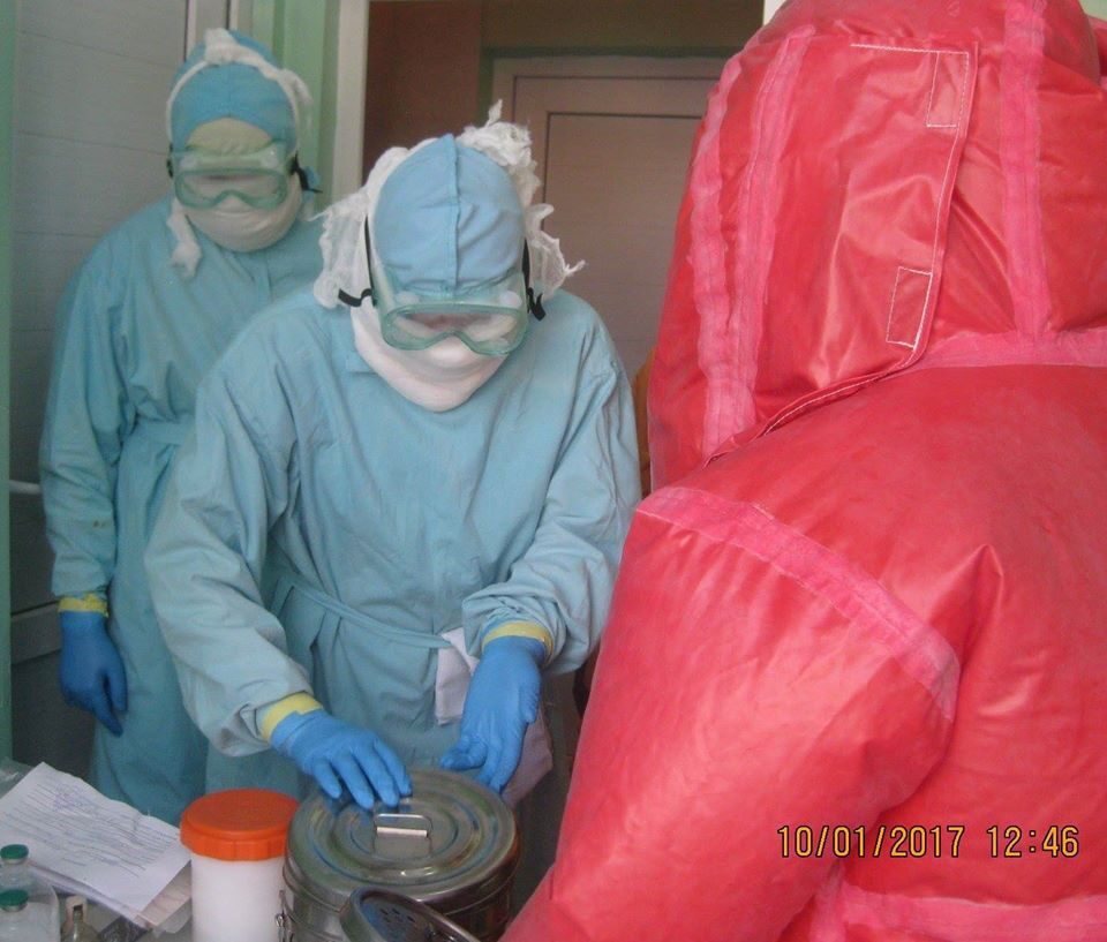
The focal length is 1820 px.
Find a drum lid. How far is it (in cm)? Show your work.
Location: (407, 845)
Edge pixels: (287, 854), (518, 838)
Apparent span = sqrt((518 - 287)^2 + (854 - 838)^2) = 232 px
Actual span ≈ 21.1 cm
Depth = focal length * actual span / apparent span = 1820 * 21.1 / 232 = 165.5 cm
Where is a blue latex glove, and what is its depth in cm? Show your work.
Location: (498, 710)
Edge pixels: (477, 780), (521, 638)
Apparent span = sqrt((521 - 477)^2 + (780 - 638)^2) = 149 px
Actual span ≈ 16.3 cm
Depth = focal length * actual span / apparent span = 1820 * 16.3 / 149 = 199.1 cm
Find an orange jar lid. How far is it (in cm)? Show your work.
Location: (239, 824)
Edge pixels: (181, 830), (291, 819)
Apparent span = sqrt((291 - 181)^2 + (830 - 819)^2) = 111 px
Actual span ≈ 10.4 cm
Depth = focal length * actual span / apparent span = 1820 * 10.4 / 111 = 170.5 cm
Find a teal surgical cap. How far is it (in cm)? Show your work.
Location: (447, 221)
Edge pixels: (415, 292), (479, 152)
Apparent span = sqrt((479 - 415)^2 + (292 - 152)^2) = 154 px
Actual span ≈ 16.7 cm
Depth = focal length * actual span / apparent span = 1820 * 16.7 / 154 = 197.4 cm
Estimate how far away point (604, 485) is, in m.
2.19
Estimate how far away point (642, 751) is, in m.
1.40
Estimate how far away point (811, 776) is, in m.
1.35
